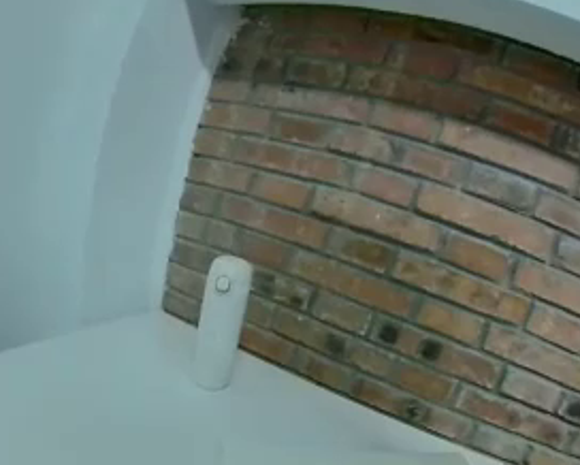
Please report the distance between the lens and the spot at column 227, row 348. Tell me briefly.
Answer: Close to 490 millimetres.
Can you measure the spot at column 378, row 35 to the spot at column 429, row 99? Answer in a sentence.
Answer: I'd say 171 millimetres.
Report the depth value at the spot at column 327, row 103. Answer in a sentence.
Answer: It's about 631 millimetres away.
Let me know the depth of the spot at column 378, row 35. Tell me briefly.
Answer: Somewhere near 600 millimetres.
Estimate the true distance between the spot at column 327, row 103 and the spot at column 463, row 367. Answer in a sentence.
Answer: I get 556 millimetres.
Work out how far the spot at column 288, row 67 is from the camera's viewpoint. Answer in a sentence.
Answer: The camera is 674 millimetres from the spot at column 288, row 67.
